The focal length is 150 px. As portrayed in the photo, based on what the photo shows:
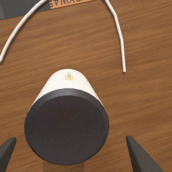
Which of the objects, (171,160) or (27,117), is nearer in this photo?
(27,117)

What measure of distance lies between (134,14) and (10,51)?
7.14 inches

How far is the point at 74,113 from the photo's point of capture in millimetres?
113

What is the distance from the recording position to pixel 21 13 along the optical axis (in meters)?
0.202

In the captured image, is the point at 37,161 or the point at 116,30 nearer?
the point at 116,30

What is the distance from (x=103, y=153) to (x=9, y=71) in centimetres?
20.3

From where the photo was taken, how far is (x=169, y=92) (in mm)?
255

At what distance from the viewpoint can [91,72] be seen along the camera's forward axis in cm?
23.2

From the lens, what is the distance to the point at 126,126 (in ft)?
0.854

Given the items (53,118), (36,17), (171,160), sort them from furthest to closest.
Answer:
(171,160) > (36,17) > (53,118)

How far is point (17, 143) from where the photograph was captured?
245 mm

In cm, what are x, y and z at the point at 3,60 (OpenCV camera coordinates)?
(-11.5, -3.5, 21.4)

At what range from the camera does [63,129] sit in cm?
11.5

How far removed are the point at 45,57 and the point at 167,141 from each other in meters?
0.256

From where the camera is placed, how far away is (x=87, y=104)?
4.45 inches

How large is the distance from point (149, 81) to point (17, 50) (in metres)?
0.204

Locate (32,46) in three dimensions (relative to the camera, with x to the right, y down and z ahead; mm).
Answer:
(-75, -54, 214)
